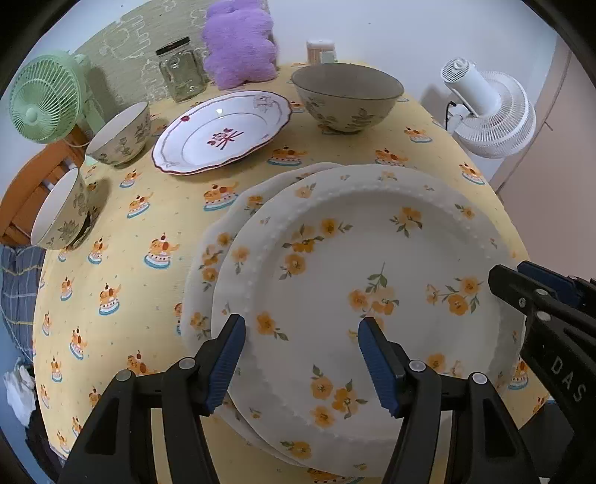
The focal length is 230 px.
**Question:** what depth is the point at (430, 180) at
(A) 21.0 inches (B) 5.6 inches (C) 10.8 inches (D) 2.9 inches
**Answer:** (B)

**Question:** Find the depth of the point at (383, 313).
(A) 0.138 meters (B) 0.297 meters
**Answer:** (A)

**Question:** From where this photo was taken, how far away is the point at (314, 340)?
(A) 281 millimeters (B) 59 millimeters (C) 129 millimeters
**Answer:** (C)

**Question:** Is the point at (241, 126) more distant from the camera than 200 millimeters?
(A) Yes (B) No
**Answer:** (A)

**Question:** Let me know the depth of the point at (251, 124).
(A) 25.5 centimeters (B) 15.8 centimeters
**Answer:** (A)

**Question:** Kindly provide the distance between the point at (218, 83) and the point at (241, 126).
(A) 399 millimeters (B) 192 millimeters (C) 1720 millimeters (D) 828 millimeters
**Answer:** (B)

